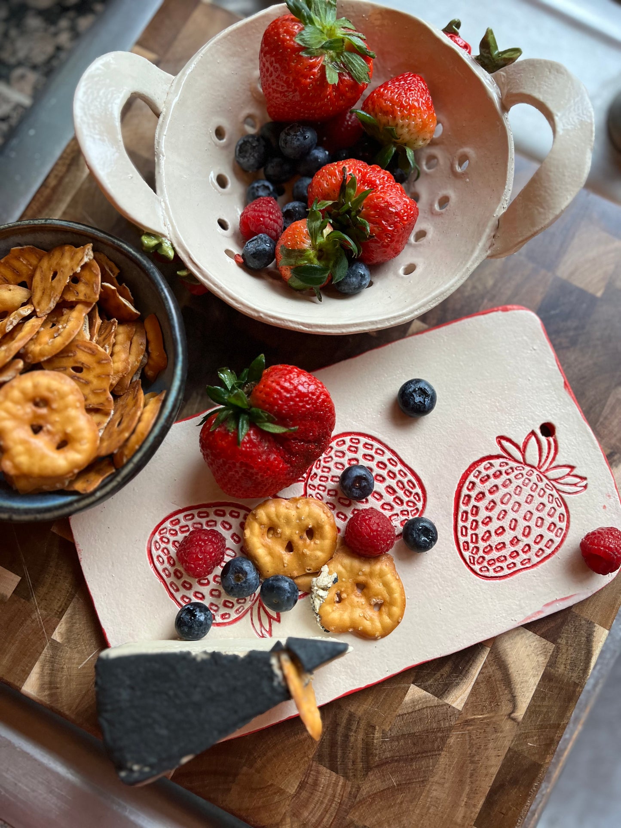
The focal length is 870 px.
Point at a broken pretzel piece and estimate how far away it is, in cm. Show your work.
Pixel: (301, 694)
Edge pixels: (283, 650), (319, 737)
Apparent size = √((319 − 283)² + (737 − 650)²) = 94 px
Real size ≈ 3.5 cm
Distance from the camera = focal length × real size / apparent size = 870 × 3.5 / 94 = 32.4 cm
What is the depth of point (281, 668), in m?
0.320
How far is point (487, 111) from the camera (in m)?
0.356
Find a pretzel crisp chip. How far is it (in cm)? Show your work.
Pixel: (290, 536)
Edge pixels: (243, 543), (335, 529)
Apparent size = √((335 − 243)² + (543 − 529)²) = 93 px
Real size ≈ 3.9 cm
Distance from the camera = focal length × real size / apparent size = 870 × 3.9 / 93 = 36.5 cm
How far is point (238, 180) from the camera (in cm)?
38.3
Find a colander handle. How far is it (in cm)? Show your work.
Pixel: (562, 151)
Edge pixels: (518, 249), (557, 64)
Apparent size = √((557 − 518)² + (249 − 64)²) = 189 px
Real size ≈ 7.2 cm
Distance from the camera = focal length × real size / apparent size = 870 × 7.2 / 189 = 33.1 cm
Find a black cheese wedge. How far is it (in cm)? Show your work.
Pixel: (190, 695)
Edge pixels: (100, 725), (344, 643)
Apparent size = √((344 − 100)² + (725 − 643)²) = 257 px
Real size ≈ 9.4 cm
Distance from the camera = focal length × real size / apparent size = 870 × 9.4 / 257 = 31.8 cm
